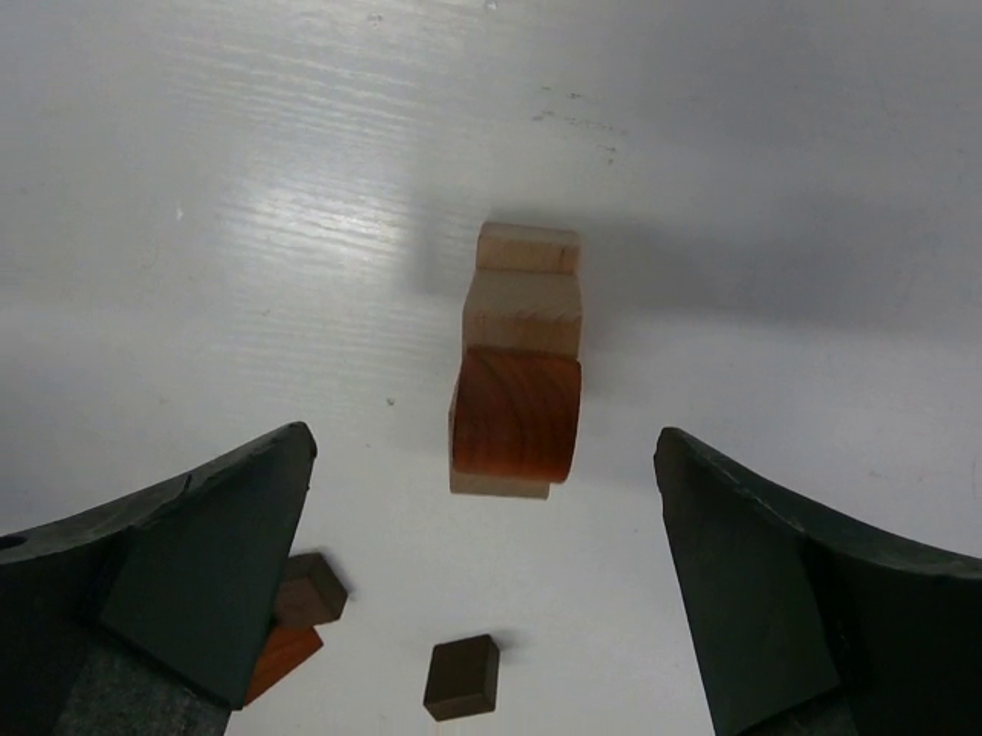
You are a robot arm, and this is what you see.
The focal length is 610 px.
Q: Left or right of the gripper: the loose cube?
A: left
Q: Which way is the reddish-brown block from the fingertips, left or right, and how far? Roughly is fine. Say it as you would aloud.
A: right by one centimetre
